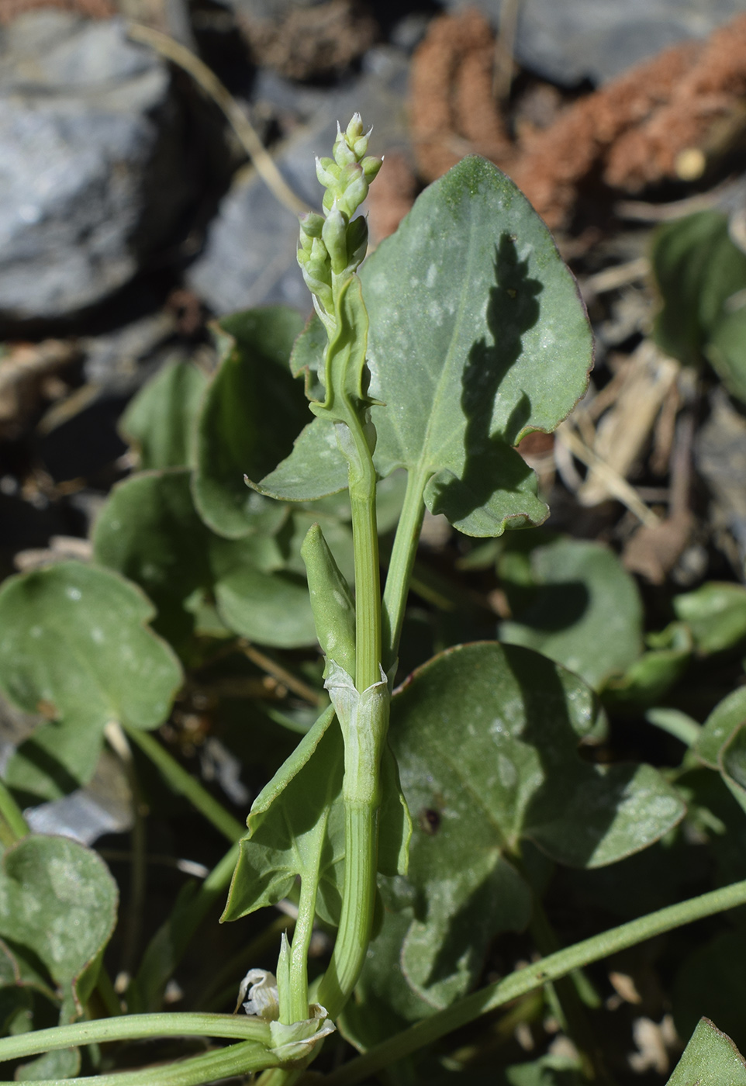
how wide would u say the young leaf at x=463, y=353 is
[cm] Format: JSON
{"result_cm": 3}
Compare the flower bud at x=336, y=239 with the young leaf at x=463, y=353: which one is closer to the camera? Format: JSON
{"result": "flower bud"}
